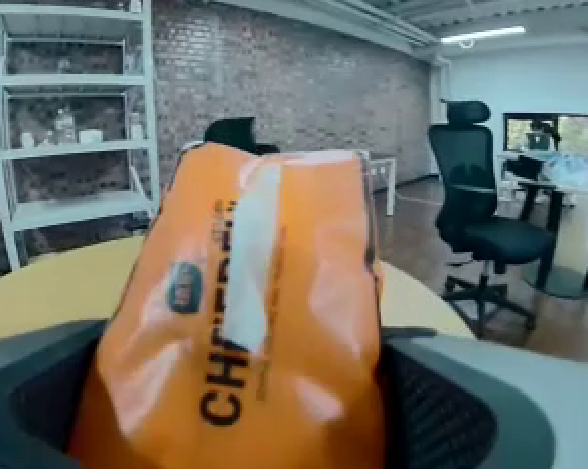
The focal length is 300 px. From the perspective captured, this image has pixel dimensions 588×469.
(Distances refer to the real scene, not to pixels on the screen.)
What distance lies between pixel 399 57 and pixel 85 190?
4.670m

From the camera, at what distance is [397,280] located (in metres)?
0.632

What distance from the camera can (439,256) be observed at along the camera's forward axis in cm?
245.1

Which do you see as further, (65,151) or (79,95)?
(79,95)

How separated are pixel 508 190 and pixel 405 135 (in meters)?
1.846

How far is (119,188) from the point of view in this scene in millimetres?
2118

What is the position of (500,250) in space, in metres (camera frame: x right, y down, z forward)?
(0.936, 0.100, 1.294)

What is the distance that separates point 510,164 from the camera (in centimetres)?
187.8

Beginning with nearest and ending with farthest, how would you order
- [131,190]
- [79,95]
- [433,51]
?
[79,95] < [131,190] < [433,51]

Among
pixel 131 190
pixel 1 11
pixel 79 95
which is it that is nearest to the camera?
pixel 1 11

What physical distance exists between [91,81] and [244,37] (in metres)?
1.712

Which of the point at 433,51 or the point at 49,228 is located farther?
the point at 433,51

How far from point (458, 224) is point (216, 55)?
2336 millimetres

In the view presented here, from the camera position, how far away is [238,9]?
2347mm

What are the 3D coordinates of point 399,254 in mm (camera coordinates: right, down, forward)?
(868, 177, 2510)

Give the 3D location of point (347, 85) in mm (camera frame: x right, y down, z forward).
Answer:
(721, -1850, 3538)

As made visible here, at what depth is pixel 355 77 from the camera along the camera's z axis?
3604 millimetres

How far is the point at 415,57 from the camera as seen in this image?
4347 millimetres

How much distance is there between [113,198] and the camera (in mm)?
1890

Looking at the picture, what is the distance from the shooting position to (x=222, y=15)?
226.7 cm

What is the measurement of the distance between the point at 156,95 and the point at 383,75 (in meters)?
3.315

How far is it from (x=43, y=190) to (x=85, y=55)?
1.074 meters
